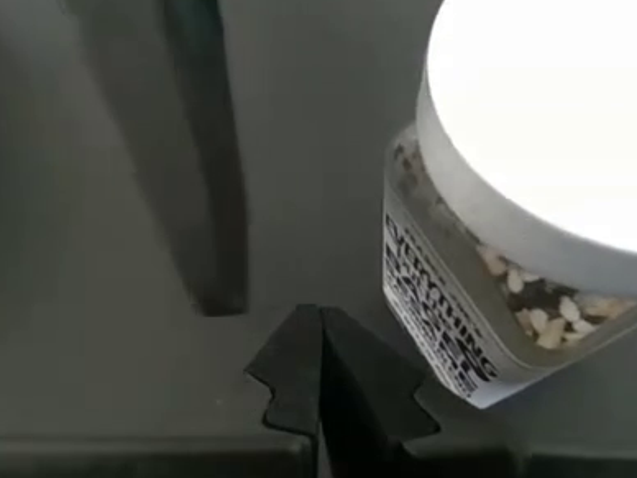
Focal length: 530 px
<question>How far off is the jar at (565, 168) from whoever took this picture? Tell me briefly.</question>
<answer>In camera coordinates, the jar at (565, 168) has a depth of 5.4 cm.</answer>
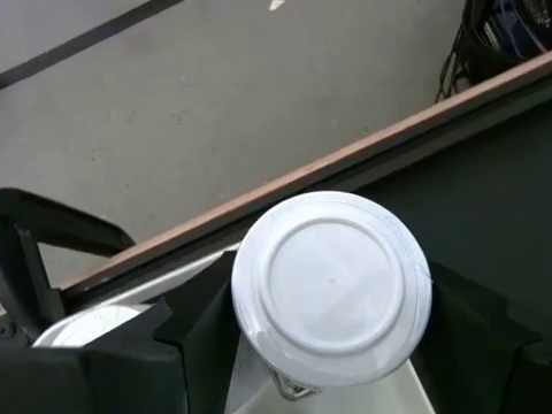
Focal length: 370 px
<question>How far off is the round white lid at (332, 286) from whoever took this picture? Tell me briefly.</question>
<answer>In camera coordinates, the round white lid at (332, 286) has a depth of 8.3 cm.</answer>
